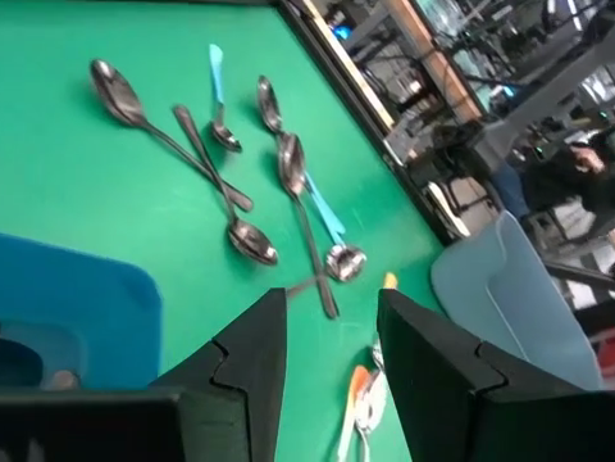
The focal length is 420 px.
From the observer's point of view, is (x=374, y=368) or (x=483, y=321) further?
(x=483, y=321)

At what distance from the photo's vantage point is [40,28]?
0.980 ft

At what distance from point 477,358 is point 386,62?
3083mm

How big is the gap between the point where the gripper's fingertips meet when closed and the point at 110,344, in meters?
0.150

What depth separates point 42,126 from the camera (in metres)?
0.266

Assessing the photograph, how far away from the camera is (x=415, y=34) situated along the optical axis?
1730 mm

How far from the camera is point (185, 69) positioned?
406 millimetres

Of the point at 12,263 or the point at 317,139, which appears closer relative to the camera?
the point at 12,263

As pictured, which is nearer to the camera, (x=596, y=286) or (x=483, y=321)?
(x=483, y=321)

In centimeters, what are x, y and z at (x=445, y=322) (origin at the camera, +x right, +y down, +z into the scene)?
(2.8, 1.9, 8.5)

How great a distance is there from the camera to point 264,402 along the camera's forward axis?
2.77 inches

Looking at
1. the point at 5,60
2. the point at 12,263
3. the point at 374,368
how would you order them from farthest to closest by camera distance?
the point at 374,368, the point at 5,60, the point at 12,263

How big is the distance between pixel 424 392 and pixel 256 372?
34 mm

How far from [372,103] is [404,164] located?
0.488 ft

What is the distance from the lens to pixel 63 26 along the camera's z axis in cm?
31.5

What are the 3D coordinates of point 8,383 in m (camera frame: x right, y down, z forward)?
(-0.127, 0.064, 0.170)

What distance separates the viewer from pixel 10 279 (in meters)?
0.175

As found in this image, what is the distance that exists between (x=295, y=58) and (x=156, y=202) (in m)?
0.399

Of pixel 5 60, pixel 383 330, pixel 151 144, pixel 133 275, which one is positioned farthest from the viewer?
pixel 151 144

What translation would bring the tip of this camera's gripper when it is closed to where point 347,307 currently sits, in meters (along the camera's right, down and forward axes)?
(0.034, 0.059, 0.320)

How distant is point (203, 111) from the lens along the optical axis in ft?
1.312

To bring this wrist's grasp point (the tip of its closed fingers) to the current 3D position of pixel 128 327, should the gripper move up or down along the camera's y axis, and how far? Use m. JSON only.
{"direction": "down", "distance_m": 0.029}

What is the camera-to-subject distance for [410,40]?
174.7cm

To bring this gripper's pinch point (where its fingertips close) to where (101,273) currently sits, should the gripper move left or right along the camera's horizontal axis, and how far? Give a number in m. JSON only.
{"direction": "left", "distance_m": 0.102}

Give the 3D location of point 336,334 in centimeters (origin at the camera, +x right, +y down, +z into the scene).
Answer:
(2.7, 9.8, 39.5)

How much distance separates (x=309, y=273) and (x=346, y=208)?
14.6 centimetres

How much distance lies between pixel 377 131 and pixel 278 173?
310 millimetres
